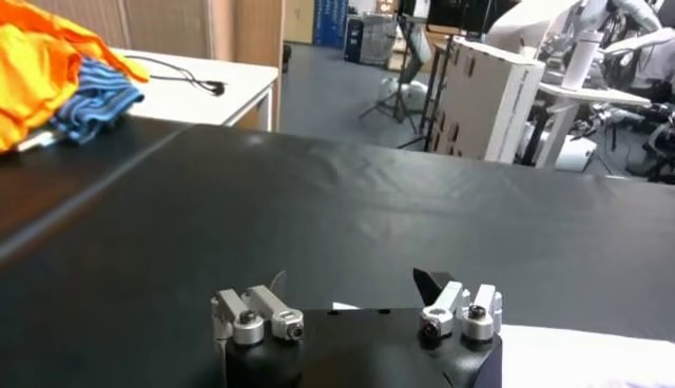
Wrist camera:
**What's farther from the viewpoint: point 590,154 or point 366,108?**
Out of point 590,154 and point 366,108, the one further from the camera is point 366,108.

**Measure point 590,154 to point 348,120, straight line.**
The distance of point 590,154 from point 348,120 is about 1.97 metres.

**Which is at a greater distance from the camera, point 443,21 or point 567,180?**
Between point 443,21 and point 567,180, the object deeper in the scene is point 443,21.

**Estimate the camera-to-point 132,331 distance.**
The camera is separated from point 132,331 by 0.24 metres.

